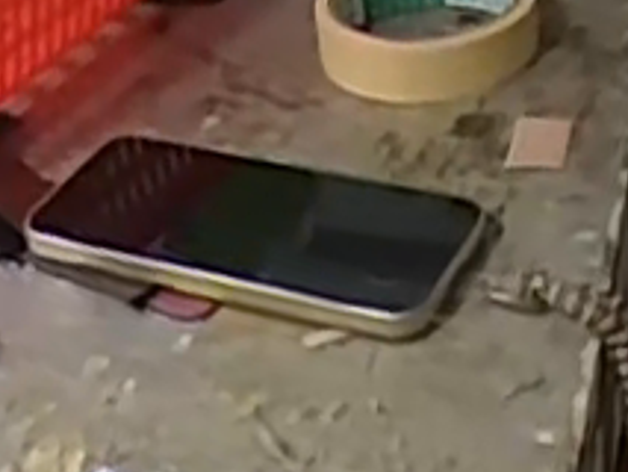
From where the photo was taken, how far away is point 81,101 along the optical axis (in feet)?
2.36

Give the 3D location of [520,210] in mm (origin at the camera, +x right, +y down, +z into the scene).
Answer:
(75, -9, 612)

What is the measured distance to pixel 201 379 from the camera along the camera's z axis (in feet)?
1.82

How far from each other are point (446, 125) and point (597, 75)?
6.8cm

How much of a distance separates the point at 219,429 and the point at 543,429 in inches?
4.00

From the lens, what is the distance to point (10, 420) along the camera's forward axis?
1.794ft

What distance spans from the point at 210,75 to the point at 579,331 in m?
0.23

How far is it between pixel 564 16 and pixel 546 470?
28.8cm

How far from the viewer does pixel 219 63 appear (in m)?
0.72

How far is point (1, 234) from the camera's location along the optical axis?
2.043ft

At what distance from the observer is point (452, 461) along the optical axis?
51.0cm

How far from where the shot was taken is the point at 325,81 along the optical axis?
703 mm

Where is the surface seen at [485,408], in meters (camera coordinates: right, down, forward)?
(0.054, 0.054, 0.530)

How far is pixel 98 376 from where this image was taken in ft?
1.84

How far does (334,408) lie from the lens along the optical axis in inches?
20.96

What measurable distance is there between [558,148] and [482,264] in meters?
0.08

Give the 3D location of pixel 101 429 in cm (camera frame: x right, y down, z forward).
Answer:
(-6.9, 6.2, 53.9)
